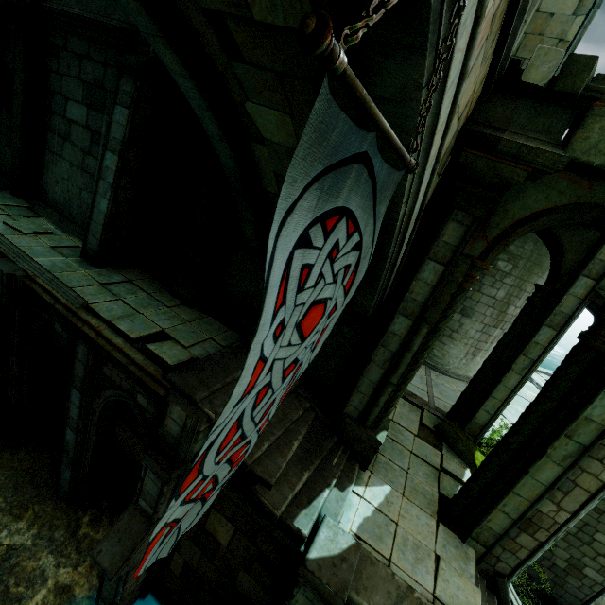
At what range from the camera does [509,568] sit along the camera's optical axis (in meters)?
6.08

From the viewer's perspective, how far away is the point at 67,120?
955 cm

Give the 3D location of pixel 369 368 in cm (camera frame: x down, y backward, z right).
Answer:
(143, -659, 145)

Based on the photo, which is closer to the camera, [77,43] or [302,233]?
[302,233]

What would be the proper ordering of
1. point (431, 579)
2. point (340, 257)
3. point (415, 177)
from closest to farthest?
point (340, 257)
point (415, 177)
point (431, 579)

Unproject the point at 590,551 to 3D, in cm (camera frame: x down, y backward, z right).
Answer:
(727, -883, 840)

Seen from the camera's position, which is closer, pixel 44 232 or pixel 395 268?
pixel 395 268

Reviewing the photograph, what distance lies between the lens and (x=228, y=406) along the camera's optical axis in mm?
1810

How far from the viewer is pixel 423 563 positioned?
5.55 meters

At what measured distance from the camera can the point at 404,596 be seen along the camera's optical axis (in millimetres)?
4926

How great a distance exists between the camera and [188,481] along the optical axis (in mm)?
2205

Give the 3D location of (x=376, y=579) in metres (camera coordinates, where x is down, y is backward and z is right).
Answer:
(4.59, -5.00, 1.23)

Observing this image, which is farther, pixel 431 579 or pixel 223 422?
pixel 431 579

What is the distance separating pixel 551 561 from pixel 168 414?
12345 mm

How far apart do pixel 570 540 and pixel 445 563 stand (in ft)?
21.6

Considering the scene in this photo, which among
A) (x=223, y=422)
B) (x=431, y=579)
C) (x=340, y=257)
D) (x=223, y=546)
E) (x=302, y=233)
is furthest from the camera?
(x=223, y=546)

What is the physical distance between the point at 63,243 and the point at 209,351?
6.15 meters

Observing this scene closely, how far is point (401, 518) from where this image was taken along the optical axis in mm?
6258

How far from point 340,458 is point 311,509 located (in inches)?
59.6

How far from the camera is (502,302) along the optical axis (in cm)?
1289

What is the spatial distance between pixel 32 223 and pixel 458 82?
38.6 feet

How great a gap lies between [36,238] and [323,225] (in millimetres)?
10584

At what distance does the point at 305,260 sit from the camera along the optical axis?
1873 mm
